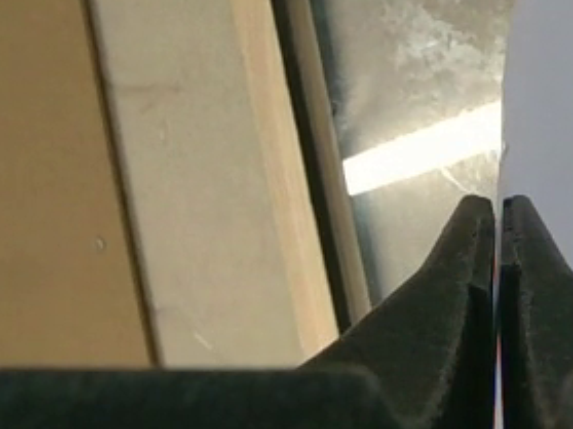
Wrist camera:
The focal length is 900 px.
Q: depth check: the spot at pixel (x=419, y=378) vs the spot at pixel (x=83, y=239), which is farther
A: The spot at pixel (x=83, y=239).
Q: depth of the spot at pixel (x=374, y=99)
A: 10.7 in.
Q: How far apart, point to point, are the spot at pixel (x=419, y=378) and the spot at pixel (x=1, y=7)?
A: 12.0 in.
